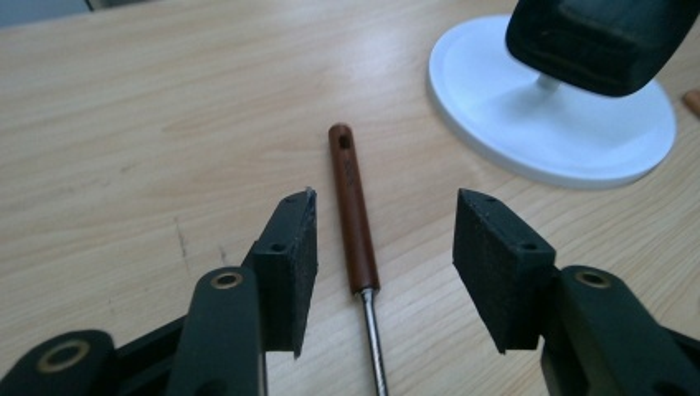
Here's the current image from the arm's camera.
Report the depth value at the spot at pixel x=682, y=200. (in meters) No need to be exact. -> 0.26 meters
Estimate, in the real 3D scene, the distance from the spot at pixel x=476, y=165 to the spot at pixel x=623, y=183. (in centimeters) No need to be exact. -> 11 centimeters
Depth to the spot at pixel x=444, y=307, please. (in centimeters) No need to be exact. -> 21 centimeters
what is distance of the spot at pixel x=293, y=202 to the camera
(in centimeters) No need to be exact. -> 10 centimeters
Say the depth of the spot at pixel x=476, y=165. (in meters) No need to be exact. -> 0.27 meters
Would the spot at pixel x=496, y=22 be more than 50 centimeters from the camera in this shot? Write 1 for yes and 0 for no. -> 0
